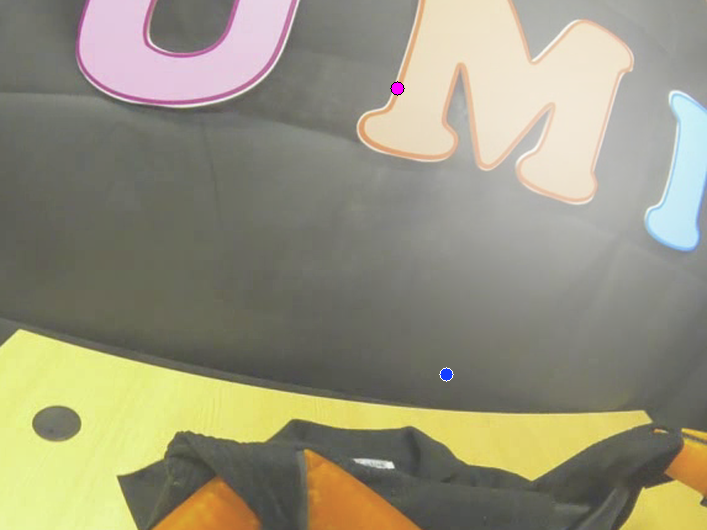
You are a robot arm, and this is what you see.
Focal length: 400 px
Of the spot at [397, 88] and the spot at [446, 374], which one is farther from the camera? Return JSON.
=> {"answer": "spot at [446, 374]"}
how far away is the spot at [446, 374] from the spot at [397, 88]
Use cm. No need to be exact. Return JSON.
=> {"answer_cm": 44}
